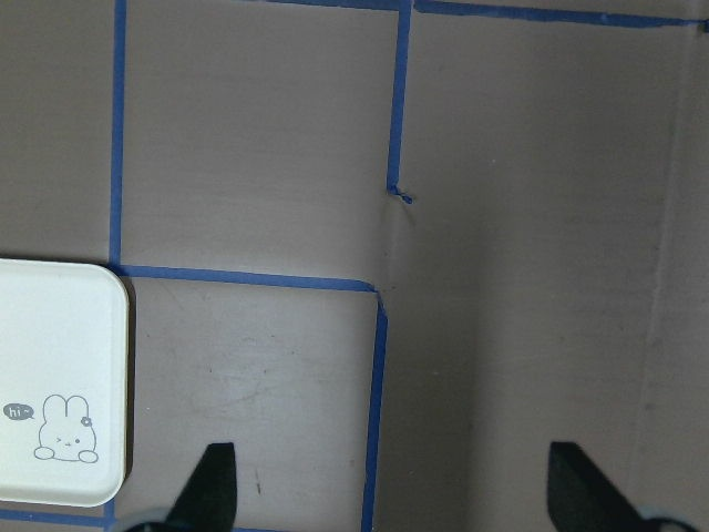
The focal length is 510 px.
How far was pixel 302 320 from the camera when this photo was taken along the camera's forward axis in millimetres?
459

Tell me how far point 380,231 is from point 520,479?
0.858ft

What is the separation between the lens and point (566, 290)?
454mm

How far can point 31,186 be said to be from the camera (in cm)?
45.0

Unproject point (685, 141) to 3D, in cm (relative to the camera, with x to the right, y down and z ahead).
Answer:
(28.2, -10.9, 44.1)

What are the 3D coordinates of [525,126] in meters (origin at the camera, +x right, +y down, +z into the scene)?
(0.144, -0.121, 0.441)

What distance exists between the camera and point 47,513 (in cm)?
48.0

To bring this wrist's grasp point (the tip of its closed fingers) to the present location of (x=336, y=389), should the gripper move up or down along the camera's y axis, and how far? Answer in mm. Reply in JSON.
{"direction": "down", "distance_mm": 52}

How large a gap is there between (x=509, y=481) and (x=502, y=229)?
231 millimetres

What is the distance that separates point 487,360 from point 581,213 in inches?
6.01

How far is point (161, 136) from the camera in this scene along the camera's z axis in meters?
0.445

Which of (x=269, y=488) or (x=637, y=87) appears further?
(x=269, y=488)

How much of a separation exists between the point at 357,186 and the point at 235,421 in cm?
24.0

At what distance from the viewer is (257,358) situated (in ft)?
1.518

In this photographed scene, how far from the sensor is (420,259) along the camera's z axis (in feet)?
1.485

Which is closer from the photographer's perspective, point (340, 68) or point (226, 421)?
point (340, 68)

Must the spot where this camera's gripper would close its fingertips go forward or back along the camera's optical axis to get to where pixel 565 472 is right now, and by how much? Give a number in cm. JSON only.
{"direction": "back", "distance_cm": 2.5}

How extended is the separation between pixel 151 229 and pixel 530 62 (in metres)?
0.358

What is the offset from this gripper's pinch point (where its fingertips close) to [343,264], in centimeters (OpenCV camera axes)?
(-2.4, -6.1, 29.4)

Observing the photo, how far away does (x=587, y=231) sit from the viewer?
449 millimetres

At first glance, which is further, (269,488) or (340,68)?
(269,488)

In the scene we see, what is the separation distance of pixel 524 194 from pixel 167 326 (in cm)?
33.6

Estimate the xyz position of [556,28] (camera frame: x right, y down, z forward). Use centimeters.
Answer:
(16.8, -20.3, 43.3)

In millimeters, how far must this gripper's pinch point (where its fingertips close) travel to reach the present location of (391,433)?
322

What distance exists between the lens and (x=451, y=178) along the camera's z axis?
1.462ft
